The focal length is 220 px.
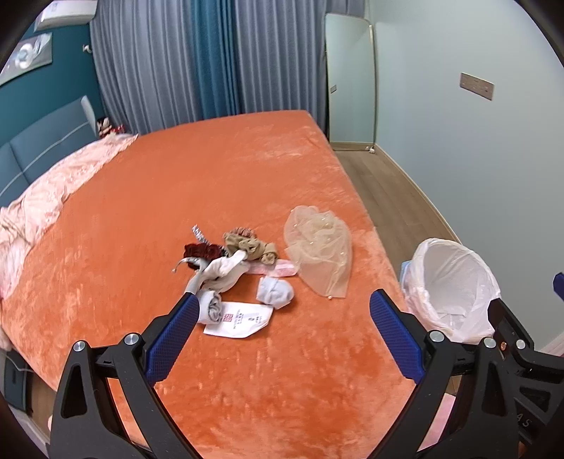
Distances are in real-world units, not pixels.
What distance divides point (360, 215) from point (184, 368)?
1.684 feet

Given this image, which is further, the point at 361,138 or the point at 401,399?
the point at 361,138

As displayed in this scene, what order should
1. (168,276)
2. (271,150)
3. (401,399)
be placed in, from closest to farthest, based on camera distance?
(401,399), (168,276), (271,150)

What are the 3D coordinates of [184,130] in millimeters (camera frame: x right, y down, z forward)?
(-697, -702, 1307)

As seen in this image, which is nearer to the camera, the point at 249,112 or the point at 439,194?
the point at 439,194

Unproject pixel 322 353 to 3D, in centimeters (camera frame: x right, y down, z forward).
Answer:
(6.0, 19.0, 29.0)

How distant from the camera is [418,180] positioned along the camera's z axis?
53.34 inches

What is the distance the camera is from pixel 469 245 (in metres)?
0.88

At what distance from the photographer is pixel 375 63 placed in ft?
4.95

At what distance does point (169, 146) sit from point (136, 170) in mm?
269

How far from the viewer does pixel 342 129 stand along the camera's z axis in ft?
6.43

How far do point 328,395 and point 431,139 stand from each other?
4.978 ft

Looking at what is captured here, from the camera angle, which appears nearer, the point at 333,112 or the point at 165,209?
the point at 165,209

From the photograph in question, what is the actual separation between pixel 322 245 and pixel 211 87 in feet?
6.39

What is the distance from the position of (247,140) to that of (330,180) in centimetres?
52.7

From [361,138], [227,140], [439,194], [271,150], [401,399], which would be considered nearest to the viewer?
[401,399]

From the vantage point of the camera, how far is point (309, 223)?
44.5 centimetres

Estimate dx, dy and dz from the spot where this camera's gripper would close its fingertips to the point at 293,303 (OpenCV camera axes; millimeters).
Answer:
(19, 93, 234)

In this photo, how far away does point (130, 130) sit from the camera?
175.0 centimetres

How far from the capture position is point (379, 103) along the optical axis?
170.9cm

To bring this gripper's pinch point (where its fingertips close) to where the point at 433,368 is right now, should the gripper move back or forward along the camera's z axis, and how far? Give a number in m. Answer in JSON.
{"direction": "back", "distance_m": 0.081}

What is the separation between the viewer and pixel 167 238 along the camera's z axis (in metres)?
0.51

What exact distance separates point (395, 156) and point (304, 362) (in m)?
1.86

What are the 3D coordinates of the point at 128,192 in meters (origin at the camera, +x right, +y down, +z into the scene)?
(-0.638, -0.155, 0.724)

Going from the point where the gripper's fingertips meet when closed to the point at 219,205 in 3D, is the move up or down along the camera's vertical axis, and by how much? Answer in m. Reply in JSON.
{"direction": "up", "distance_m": 0.104}

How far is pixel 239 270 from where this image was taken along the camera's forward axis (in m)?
0.38

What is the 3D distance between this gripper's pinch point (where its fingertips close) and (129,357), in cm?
9.5
